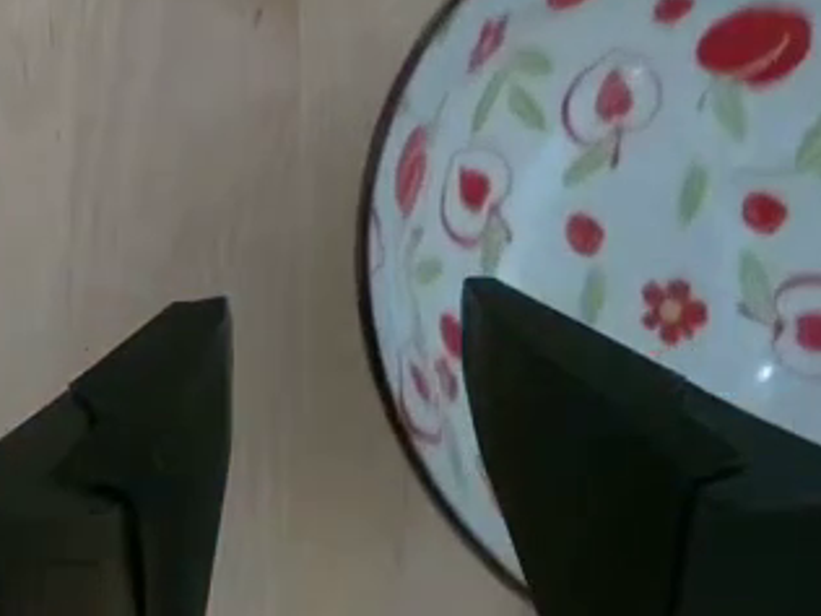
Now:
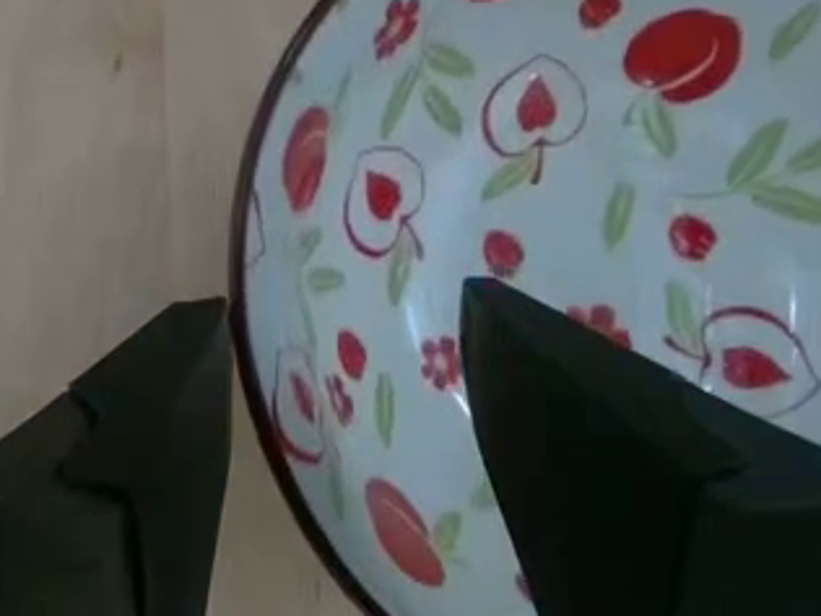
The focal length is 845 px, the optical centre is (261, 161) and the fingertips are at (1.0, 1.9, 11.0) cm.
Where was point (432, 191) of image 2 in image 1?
[518, 180]
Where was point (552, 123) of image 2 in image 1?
[628, 111]
